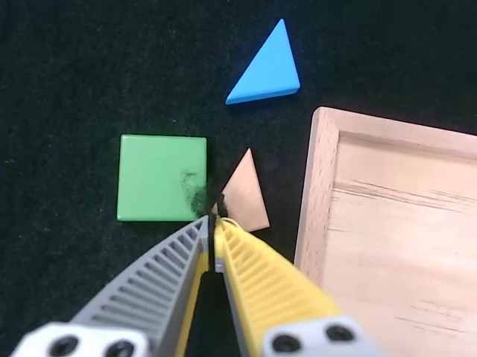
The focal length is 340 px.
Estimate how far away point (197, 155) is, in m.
0.14
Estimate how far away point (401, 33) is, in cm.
16.6
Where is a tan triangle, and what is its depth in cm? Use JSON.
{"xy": [244, 194], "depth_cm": 14.1}
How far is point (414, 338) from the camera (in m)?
0.14
